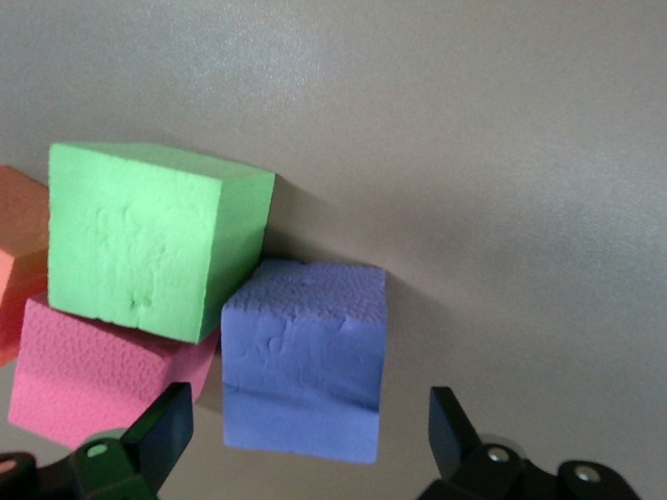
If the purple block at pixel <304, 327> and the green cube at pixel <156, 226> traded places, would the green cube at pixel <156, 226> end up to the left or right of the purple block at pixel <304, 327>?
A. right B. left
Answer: A.
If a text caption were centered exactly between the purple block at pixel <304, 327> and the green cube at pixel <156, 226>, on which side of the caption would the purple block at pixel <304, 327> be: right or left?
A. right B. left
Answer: A.
